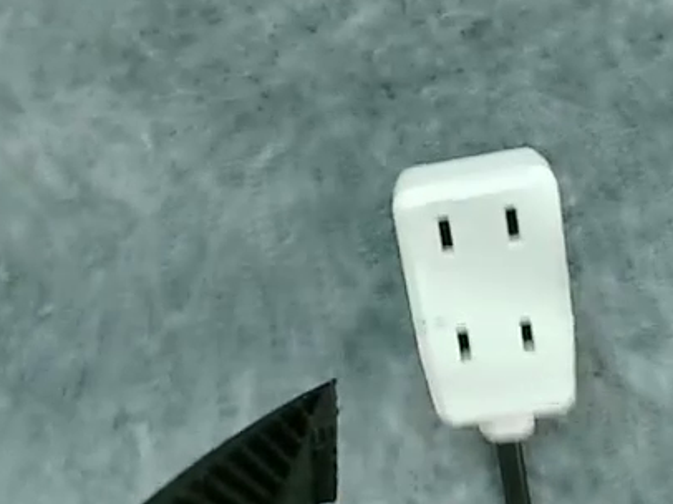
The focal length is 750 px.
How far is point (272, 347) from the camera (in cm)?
16.6
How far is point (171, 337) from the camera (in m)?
0.17
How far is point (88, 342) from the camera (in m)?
0.17
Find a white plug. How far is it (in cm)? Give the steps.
Position in the image: (478, 219)
Endpoints: (412, 312), (568, 285)
Size in the image = √((568 − 412)² + (312 − 285)²) = 158 px
Actual size ≈ 2.9 cm
Distance = focal length × actual size / size in the image = 750 × 2.9 / 158 = 13.8 cm
